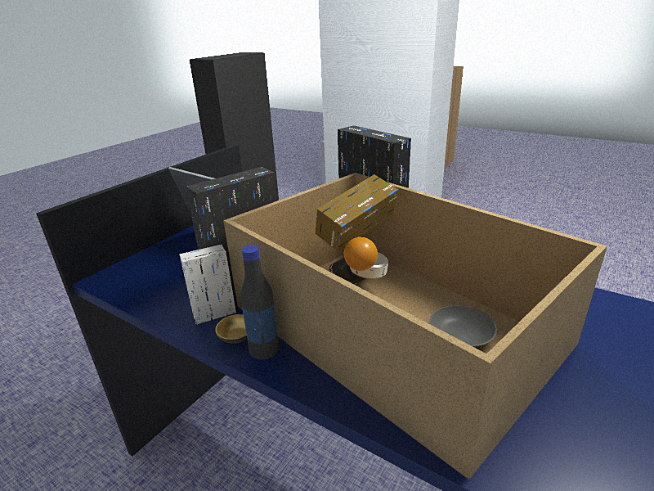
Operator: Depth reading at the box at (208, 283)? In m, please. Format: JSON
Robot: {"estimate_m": 0.930}
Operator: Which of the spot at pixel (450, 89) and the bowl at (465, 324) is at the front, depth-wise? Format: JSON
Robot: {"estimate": "bowl at (465, 324)"}
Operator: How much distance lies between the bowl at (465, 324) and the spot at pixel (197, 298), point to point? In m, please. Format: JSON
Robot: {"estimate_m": 0.571}
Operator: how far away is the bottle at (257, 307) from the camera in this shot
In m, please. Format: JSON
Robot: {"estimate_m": 0.796}
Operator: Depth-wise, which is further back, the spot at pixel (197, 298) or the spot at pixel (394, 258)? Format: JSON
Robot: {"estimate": "spot at pixel (394, 258)"}
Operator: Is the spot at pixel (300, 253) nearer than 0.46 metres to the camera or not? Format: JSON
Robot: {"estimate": false}
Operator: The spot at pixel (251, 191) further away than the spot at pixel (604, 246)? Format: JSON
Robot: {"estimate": true}
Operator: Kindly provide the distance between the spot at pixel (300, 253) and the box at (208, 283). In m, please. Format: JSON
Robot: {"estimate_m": 0.250}
